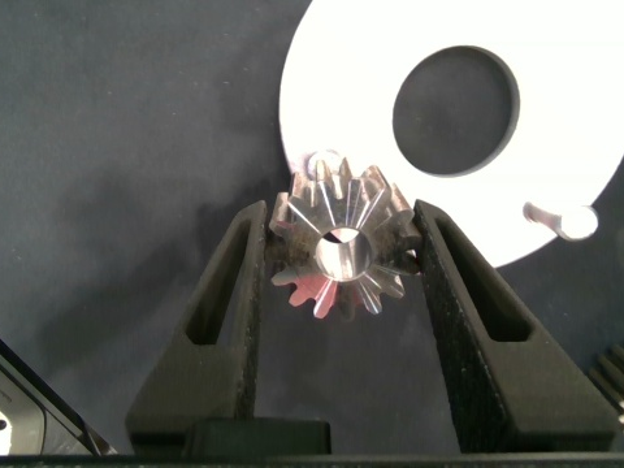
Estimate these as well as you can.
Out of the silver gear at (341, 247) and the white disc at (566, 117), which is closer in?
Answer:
silver gear
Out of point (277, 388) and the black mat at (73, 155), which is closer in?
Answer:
black mat at (73, 155)
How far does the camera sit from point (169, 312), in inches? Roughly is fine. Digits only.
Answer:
8
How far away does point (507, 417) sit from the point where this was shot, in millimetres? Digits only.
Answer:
65
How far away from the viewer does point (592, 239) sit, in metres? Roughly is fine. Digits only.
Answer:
0.19
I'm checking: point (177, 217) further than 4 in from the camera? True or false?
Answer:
true
